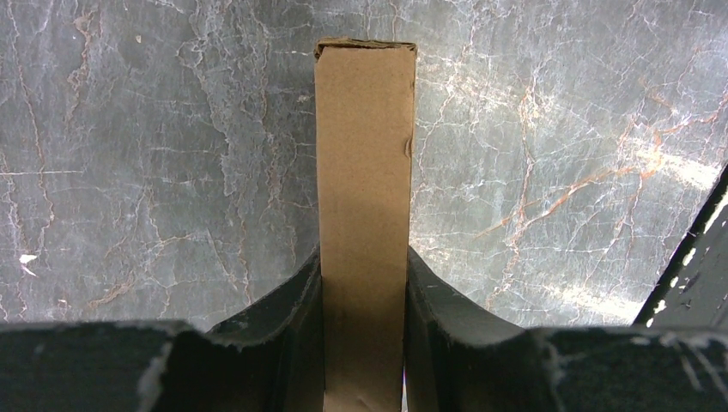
The spot at <705, 202> is farther from the camera than the spot at <510, 48> by 3.1 cm.
Measured from the camera, the closer of the spot at <194, 315> and the spot at <37, 45> is the spot at <37, 45>.
Seen from the camera, the spot at <472, 56> lies at a depth of 17.3 cm.
The spot at <549, 102> sits 18.2 cm from the camera.
The spot at <573, 56> appears at a camera distance of 17.7 cm.
Straight-line distance, the spot at <510, 48> to the spot at <472, 56>: 1.8 cm.
